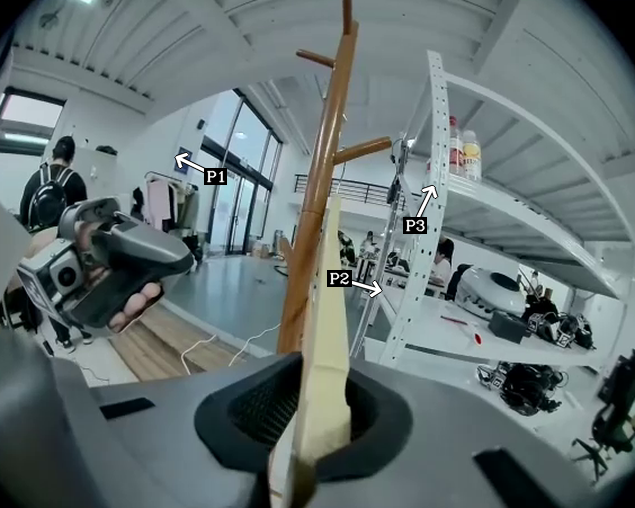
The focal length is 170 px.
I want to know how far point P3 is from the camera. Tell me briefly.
That's 374 mm.
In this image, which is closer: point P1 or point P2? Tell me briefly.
That would be point P2.
